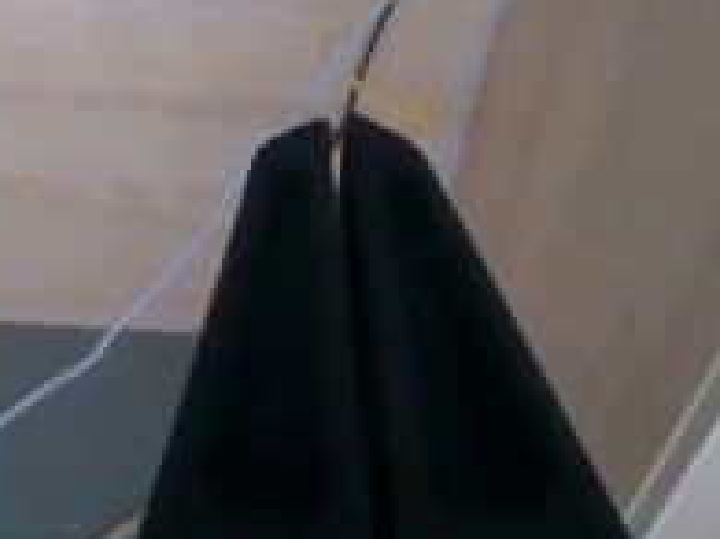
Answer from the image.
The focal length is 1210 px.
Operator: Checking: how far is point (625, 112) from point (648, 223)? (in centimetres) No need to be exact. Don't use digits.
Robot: Seven centimetres
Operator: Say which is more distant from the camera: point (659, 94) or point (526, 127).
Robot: Point (526, 127)
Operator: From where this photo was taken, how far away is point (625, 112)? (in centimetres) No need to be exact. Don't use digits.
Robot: Sixty-five centimetres
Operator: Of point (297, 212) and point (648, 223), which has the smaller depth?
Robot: Point (297, 212)
